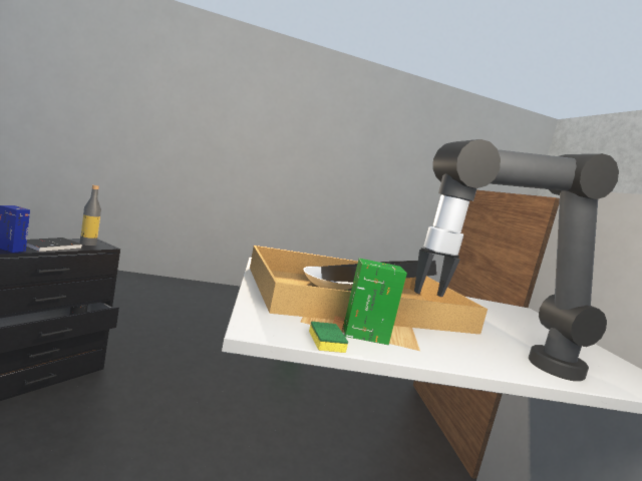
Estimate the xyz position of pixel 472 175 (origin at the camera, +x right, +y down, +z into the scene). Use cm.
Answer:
(29.6, -12.6, 78.6)

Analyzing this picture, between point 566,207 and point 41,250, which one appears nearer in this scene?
point 566,207

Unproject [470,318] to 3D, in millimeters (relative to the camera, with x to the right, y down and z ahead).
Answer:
(408, 212, 1099)

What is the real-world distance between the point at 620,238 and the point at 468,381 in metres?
0.824

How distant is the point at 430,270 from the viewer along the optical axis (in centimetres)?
114.0

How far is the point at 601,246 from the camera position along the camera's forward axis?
133.0cm

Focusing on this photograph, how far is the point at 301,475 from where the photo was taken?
1726 millimetres

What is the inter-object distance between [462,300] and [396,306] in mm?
416

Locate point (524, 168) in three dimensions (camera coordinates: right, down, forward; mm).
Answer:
(412, -145, 819)

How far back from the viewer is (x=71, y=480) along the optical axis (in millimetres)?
1461

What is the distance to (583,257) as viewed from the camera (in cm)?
88.7

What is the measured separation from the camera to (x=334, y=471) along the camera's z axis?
1.793 meters

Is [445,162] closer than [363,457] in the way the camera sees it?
Yes

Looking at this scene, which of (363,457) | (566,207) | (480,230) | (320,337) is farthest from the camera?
(480,230)

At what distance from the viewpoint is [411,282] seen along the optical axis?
4.858 ft

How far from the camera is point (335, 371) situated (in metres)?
2.749

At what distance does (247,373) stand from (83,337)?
924 mm

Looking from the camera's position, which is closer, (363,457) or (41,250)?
(41,250)

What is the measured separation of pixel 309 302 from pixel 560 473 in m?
1.079

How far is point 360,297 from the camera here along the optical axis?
873 mm

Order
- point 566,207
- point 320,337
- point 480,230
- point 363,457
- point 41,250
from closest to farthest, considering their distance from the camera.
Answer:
point 320,337 < point 566,207 < point 41,250 < point 363,457 < point 480,230

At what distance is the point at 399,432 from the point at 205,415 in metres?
1.037

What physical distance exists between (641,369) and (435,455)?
1.239 m
